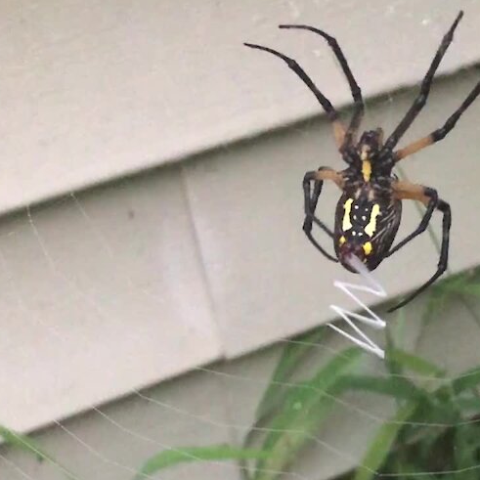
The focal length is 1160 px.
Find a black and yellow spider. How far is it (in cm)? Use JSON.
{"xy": [375, 172], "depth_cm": 20.6}
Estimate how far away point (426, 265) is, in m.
0.211
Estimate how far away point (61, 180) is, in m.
0.204
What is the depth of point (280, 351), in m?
0.211
